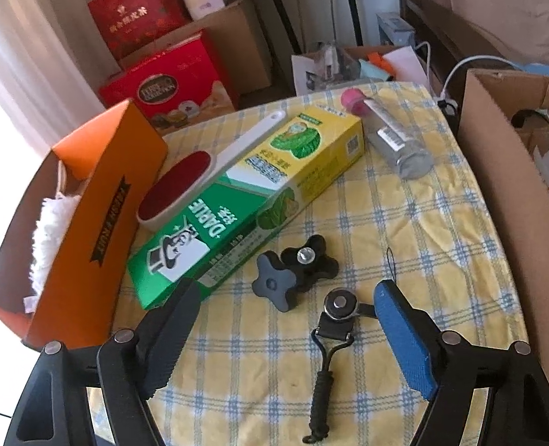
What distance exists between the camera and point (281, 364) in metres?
0.170

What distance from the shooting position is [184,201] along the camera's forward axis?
25.9cm

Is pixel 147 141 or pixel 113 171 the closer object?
pixel 113 171

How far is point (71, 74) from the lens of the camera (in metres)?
0.398

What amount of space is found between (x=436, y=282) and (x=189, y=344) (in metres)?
0.193

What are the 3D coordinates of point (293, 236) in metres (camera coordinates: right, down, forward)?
(0.015, 0.011, 0.222)

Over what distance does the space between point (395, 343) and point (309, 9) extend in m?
1.031

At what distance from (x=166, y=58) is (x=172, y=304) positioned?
616mm

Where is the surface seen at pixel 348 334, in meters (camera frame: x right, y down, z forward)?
(0.047, 0.074, 0.163)

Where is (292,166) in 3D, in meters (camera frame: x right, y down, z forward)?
(0.014, -0.043, 0.205)

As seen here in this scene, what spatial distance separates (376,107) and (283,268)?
16.9 cm

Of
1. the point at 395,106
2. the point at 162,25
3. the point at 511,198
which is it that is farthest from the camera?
the point at 162,25

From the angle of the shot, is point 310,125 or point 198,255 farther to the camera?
point 310,125

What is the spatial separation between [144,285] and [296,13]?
0.928 meters

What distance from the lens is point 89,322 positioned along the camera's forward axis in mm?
196

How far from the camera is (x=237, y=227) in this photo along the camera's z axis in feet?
0.629

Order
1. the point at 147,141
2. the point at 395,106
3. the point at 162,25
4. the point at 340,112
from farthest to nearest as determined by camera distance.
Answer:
the point at 162,25 → the point at 147,141 → the point at 395,106 → the point at 340,112

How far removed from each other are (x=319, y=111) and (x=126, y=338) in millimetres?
228

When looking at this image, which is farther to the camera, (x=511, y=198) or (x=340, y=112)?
(x=340, y=112)

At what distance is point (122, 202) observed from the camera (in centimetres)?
25.5

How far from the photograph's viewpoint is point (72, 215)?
0.609 ft

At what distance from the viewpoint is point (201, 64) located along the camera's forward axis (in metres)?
0.534

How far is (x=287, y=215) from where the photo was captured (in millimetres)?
221
